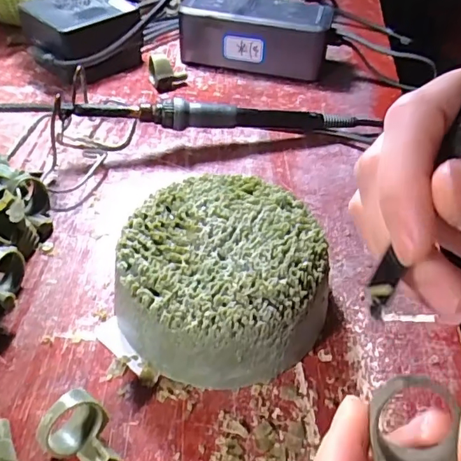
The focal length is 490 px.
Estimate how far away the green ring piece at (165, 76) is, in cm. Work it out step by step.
Opposite edges: (160, 53), (160, 93)
Real size ≈ 3.4 cm
Size in the image = 93 − 53 = 40 px
Depth = focal length × real size / size in the image = 490 × 3.4 / 40 = 41.6 cm
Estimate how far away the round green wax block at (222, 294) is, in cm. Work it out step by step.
Opposite edges: (115, 281), (329, 281)
Real size ≈ 10.8 cm
Size in the image = 329 − 115 = 214 px
Depth = focal length × real size / size in the image = 490 × 10.8 / 214 = 24.7 cm
